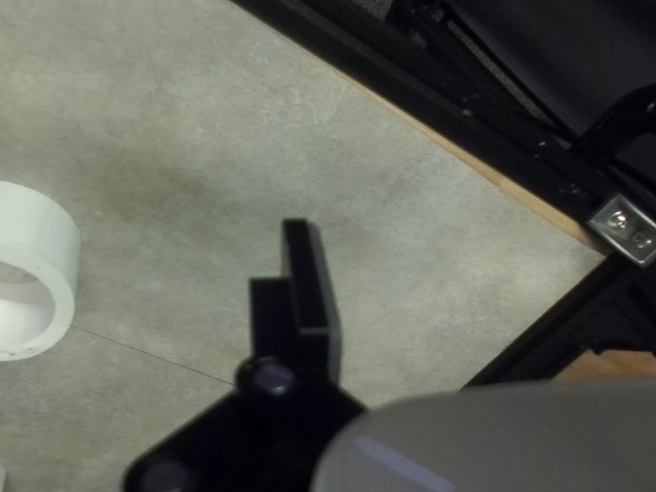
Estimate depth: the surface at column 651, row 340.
About 33.9 cm.
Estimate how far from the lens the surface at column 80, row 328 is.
About 32.3 cm.
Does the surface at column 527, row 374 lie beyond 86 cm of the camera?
No.
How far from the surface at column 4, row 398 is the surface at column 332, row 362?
About 28.3 cm.
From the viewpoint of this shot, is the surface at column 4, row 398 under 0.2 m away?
No.
